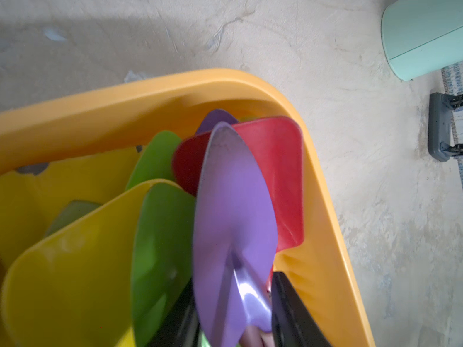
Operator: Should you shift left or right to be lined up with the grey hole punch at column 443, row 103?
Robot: right
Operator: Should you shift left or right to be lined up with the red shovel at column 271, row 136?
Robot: right
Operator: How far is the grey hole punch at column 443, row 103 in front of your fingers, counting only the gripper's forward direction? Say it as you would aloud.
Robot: twenty-eight centimetres
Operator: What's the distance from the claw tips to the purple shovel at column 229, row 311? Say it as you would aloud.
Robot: two centimetres
